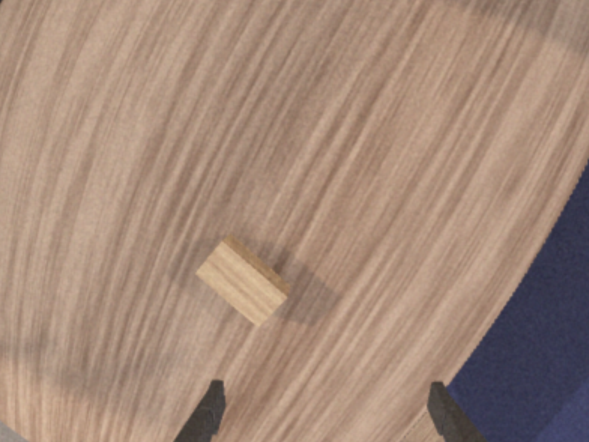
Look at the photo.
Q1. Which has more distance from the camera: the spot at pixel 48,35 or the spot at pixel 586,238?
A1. spot at pixel 586,238

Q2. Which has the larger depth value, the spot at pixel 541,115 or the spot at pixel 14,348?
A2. spot at pixel 14,348

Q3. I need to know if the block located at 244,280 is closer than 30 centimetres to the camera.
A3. Yes

